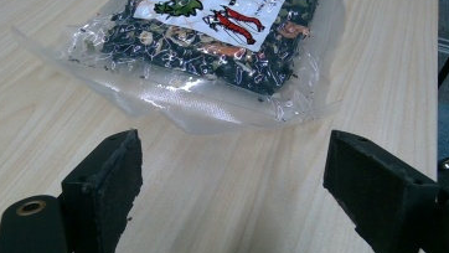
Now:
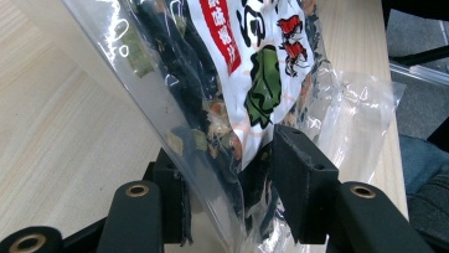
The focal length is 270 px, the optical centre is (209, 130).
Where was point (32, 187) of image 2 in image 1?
[90, 103]
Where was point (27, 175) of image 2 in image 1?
[87, 94]
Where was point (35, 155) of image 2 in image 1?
[93, 81]
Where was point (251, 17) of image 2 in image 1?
out of view
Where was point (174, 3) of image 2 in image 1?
out of view
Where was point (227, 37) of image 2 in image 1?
out of view
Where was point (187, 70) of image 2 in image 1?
out of view
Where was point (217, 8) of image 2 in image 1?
out of view
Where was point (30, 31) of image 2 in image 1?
out of view
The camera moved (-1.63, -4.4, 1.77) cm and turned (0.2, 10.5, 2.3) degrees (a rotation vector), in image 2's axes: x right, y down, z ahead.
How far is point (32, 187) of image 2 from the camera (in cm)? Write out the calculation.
Same point in image 1: (90, 103)
Lens distortion: small
Corrected for the turn = (90, 103) rotated by (-0.2, -10.5, -2.3) degrees = (24, 107)
Parallax in y = 107 - 187 = -80 px
Pixels from centre = 107 - 130 = -23 px
Depth = (focal length · move down - pixels from centre · move ahead) / parallax = (270 · (-4.4) - (-23) · 1.77) / (-80) = (-1188 - (-40.71)) / (-80) = -1147.29 / (-80) = 14.3 cm
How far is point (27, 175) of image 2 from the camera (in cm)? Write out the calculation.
Same point in image 1: (87, 94)
Lens distortion: small
Corrected for the turn = (87, 94) rotated by (-0.2, -10.5, -2.3) degrees = (20, 98)
Parallax in y = 98 - 175 = -77 px
Pixels from centre = 98 - 130 = -32 px
Depth = (focal length · move down - pixels from centre · move ahead) / parallax = (270 · (-4.4) - (-32) · 1.77) / (-77) = (-1188 - (-56.64)) / (-77) = -1131.36 / (-77) = 14.7 cm
